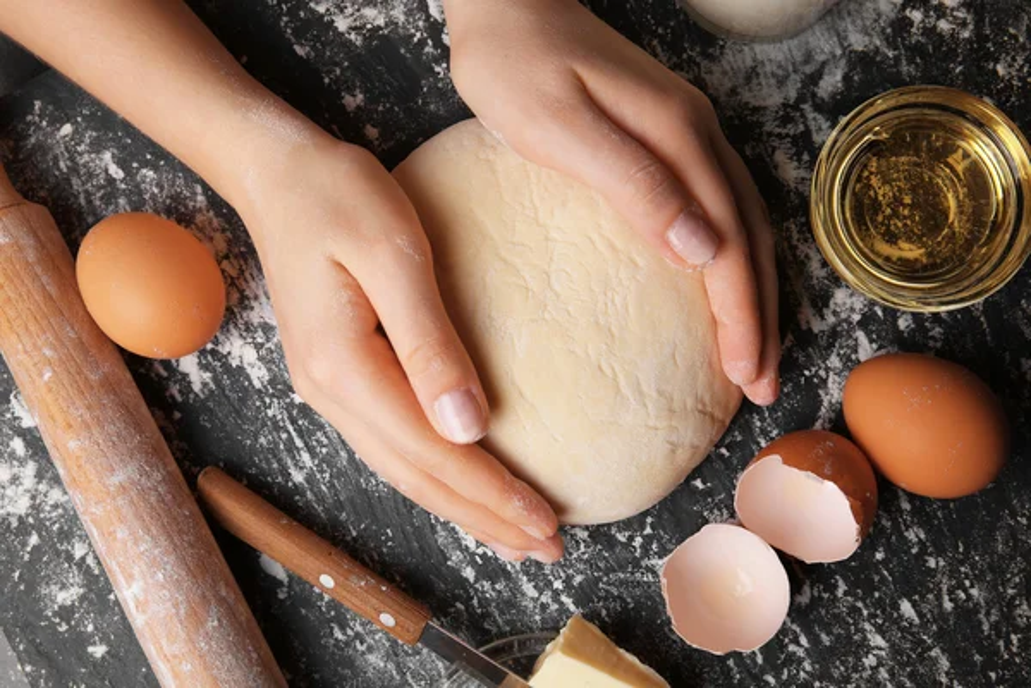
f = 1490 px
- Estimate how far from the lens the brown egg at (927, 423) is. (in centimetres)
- That's 46.3cm.
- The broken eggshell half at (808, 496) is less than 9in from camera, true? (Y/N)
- N
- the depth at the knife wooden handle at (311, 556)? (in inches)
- The camera is 19.9in from the knife wooden handle at (311, 556).
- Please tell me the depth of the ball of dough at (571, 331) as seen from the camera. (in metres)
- Approximately 0.454m.
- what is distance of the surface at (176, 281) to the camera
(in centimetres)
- 47.7cm.
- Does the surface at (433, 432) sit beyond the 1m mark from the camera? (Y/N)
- N
